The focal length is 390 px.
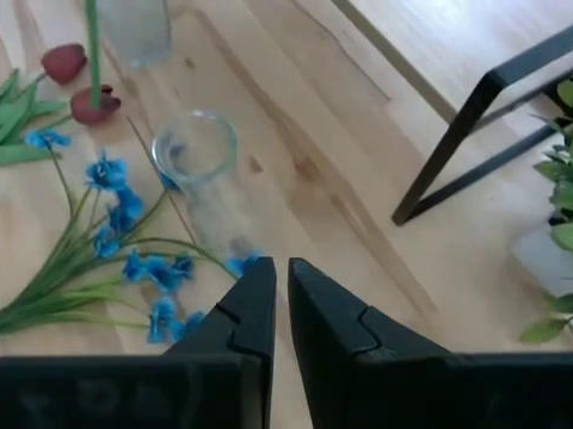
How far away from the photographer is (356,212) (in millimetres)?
342

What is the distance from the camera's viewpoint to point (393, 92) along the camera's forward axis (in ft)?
1.280

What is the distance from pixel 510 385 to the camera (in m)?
0.037

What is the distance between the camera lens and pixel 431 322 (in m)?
0.309

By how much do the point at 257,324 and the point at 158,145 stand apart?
0.539 ft

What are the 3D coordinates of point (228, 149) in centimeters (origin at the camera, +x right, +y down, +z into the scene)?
(-3.3, -3.6, 21.4)

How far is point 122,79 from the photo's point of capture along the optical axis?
0.396 m

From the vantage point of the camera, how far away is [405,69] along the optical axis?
8.85 inches

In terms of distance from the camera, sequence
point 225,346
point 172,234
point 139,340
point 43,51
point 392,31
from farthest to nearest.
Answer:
point 43,51 > point 172,234 > point 139,340 > point 392,31 > point 225,346

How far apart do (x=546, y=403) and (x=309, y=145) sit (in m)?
0.339

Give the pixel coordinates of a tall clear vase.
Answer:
(195, 155)

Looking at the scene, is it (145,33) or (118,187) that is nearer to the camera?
(118,187)

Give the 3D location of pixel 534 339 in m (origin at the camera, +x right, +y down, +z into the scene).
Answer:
(0.162, 0.082, 0.269)

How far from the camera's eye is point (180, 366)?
34 millimetres

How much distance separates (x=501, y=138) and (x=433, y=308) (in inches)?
6.83

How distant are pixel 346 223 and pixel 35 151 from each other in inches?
12.02

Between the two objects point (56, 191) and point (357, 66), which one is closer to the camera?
point (56, 191)

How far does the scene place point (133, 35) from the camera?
1.157 feet
